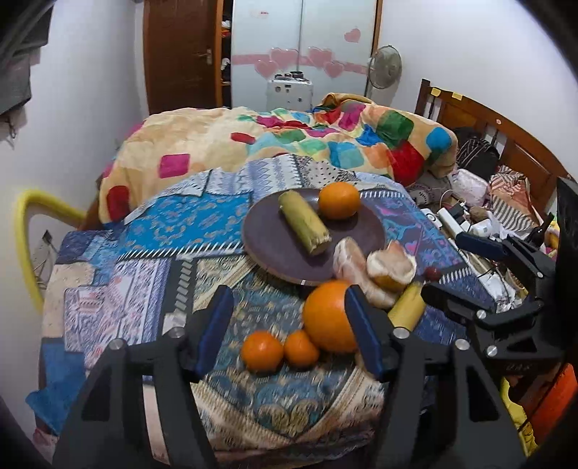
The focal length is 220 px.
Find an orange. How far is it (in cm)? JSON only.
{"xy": [339, 200], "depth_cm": 30.2}
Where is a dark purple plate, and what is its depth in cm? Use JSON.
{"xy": [267, 242], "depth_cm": 28.7}
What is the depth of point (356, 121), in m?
0.840
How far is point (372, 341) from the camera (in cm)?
7.3
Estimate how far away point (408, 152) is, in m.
0.636
